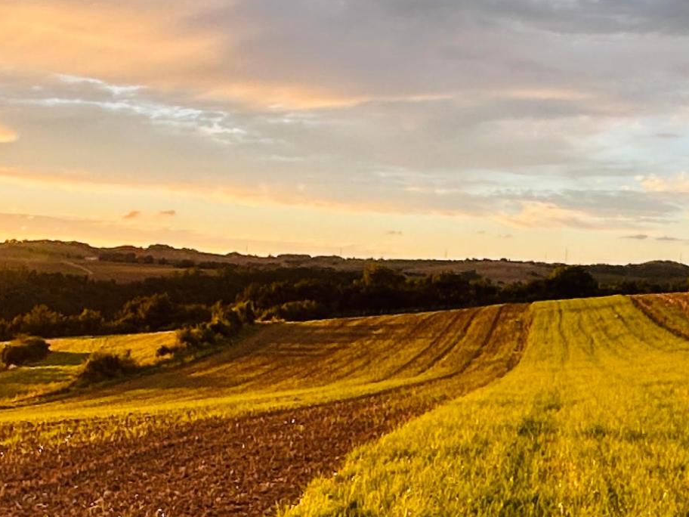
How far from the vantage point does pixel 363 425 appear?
24.1 m

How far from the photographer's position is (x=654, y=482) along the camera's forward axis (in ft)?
45.9

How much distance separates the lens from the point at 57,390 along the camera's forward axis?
53.7 m

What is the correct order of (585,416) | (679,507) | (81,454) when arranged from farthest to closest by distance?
1. (585,416)
2. (81,454)
3. (679,507)

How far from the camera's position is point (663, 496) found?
13008 mm

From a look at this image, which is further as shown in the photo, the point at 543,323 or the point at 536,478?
the point at 543,323

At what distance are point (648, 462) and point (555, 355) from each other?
44959mm

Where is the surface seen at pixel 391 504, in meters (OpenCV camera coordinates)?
(0.53, 3.27, 12.75)

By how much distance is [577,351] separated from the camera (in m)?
62.6

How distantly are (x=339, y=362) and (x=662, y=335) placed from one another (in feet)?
73.1

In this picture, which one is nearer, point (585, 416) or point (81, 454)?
point (81, 454)

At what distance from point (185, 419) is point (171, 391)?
25.1 m

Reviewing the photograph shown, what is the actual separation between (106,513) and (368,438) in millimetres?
8976

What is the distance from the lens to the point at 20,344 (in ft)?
237

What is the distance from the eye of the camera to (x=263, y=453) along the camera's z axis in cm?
1898

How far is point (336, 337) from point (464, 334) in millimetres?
10250

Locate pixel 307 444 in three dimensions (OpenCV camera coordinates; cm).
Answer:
(-93, 403, 2032)

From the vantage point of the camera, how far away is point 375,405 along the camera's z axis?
98.6 ft

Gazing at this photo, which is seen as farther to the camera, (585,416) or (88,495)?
(585,416)

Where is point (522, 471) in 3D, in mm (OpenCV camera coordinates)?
(2636, 3328, 15398)

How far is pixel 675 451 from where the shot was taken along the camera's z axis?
16799mm

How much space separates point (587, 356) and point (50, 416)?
36.5 meters

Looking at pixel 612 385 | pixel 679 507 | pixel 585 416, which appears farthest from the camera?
pixel 612 385
